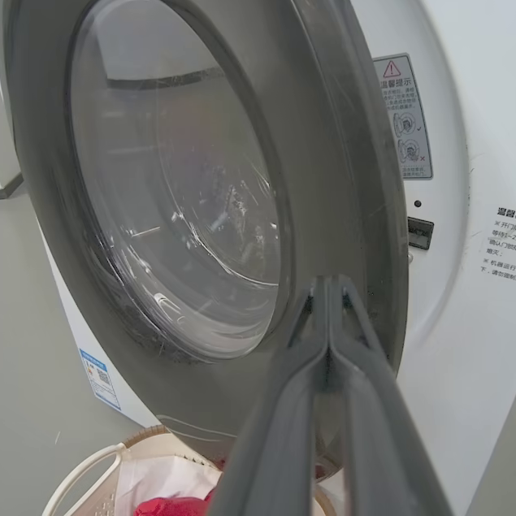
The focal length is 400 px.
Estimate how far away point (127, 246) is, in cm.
46.8
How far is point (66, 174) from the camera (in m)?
0.446
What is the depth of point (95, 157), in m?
0.432
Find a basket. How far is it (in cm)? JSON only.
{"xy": [150, 444], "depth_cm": 53.4}
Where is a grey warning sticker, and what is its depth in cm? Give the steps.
Position in the image: (400, 92)
Endpoints: (390, 56), (422, 178)
Size in the image = √((422 − 390)² + (178 − 56)²) = 126 px
True size ≈ 8.6 cm
Distance = focal length × true size / size in the image = 400 × 8.6 / 126 = 27.3 cm
